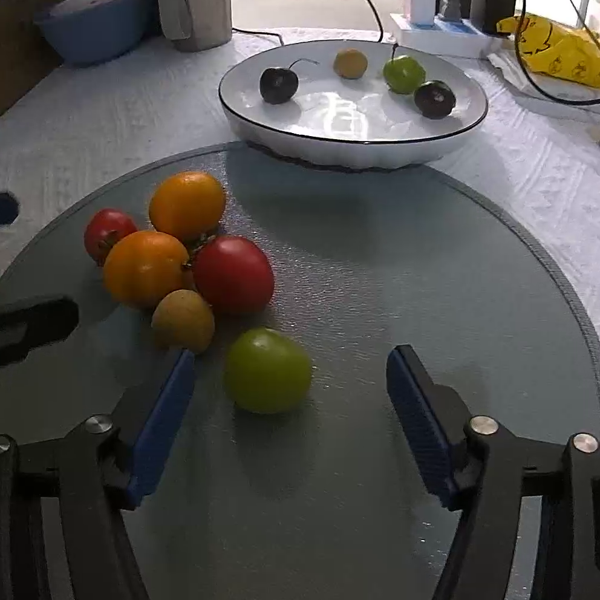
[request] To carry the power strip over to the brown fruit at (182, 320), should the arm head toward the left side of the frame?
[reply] yes
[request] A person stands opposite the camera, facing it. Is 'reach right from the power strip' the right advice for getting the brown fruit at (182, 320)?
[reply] yes
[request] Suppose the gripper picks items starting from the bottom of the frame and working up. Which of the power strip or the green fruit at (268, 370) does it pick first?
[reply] the green fruit
